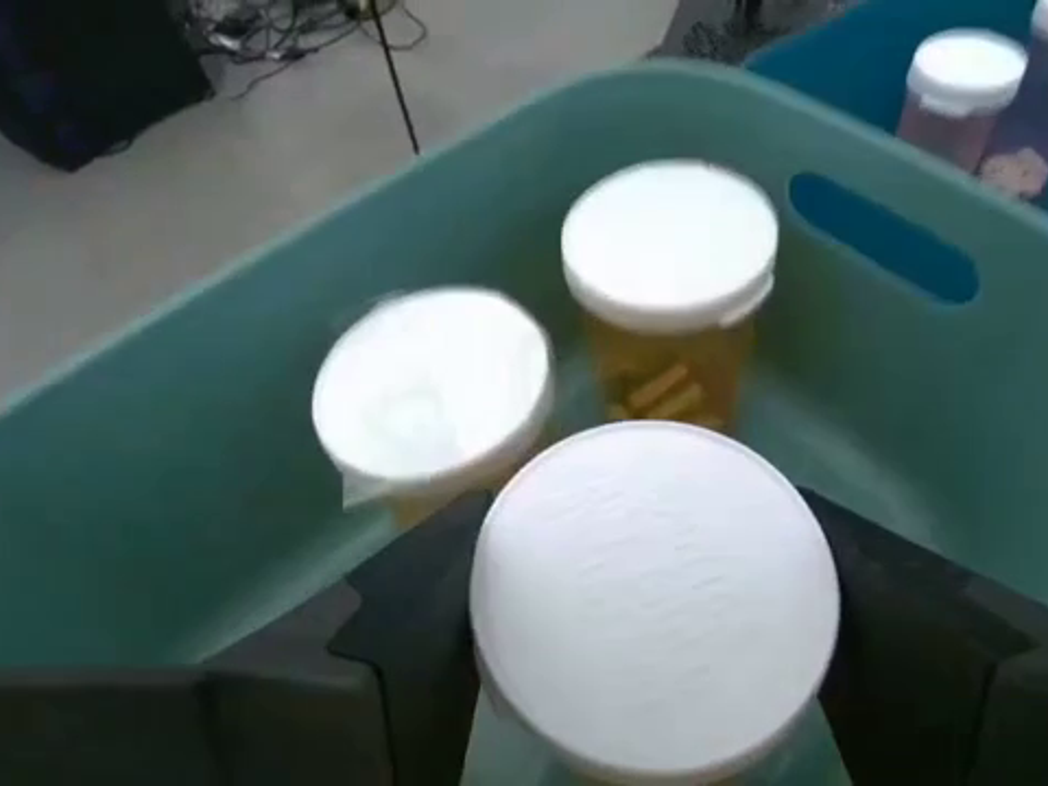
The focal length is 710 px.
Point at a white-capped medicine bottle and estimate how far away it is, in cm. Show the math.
Pixel: (651, 573)
Opposite edges: (470, 603), (839, 603)
Size in pixels = 839 - 470 = 369 px
Physical size ~ 4.2 cm
Distance = focal length * physical size / size in pixels = 710 * 4.2 / 369 = 8.1 cm
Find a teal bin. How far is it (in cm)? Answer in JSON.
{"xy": [158, 457], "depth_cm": 14.3}
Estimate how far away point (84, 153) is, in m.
1.791
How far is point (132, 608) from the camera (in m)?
0.153
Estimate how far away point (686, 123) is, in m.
0.164
